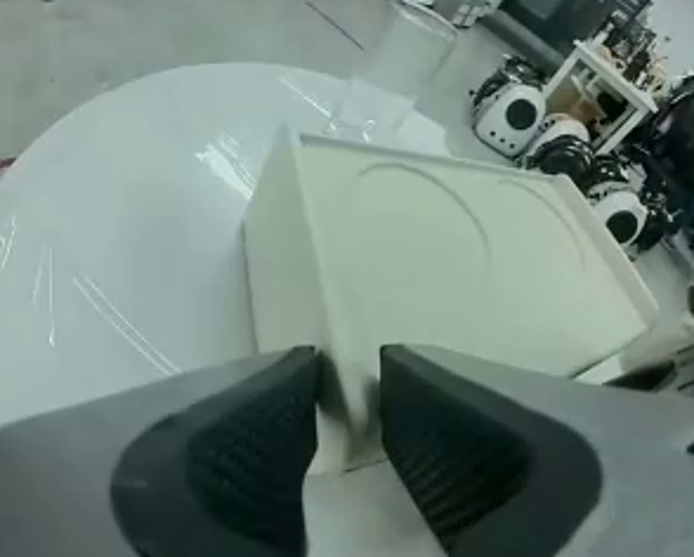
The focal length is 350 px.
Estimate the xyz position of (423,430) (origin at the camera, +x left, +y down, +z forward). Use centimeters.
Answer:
(-2.0, 4.1, 9.7)

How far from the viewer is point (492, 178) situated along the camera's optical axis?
183 mm

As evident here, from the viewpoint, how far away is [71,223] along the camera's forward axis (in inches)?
6.86

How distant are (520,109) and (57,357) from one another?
2174mm

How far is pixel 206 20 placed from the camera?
1458 millimetres

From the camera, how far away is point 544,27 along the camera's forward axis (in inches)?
158.95

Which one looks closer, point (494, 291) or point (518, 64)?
point (494, 291)

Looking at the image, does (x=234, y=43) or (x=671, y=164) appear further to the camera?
(x=671, y=164)

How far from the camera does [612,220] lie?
5.028ft

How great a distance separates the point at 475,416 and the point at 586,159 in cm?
198.2

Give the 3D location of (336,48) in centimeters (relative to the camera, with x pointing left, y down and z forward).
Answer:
(6.2, -138.9, 186.4)

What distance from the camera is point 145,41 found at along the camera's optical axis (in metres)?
1.198

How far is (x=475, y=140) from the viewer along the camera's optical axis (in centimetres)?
196.2

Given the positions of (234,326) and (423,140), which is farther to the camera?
(423,140)

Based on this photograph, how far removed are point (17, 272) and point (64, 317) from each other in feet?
0.118

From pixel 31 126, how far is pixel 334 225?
4.238ft

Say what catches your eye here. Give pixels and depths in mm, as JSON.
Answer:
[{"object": "clenched box", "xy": [456, 260], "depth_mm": 150}]

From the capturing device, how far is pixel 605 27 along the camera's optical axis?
1539mm
